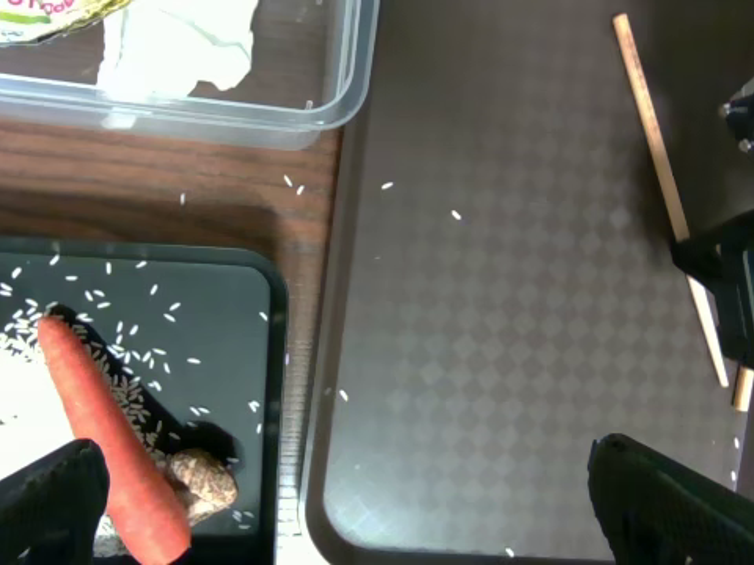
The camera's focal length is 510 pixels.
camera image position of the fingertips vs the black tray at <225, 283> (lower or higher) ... lower
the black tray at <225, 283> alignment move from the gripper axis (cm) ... left by 6.9 and down by 5.4
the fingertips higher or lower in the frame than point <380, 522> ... higher
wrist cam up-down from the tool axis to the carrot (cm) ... down by 13.3
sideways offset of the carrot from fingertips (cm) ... left by 9.5
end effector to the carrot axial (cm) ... 9.8
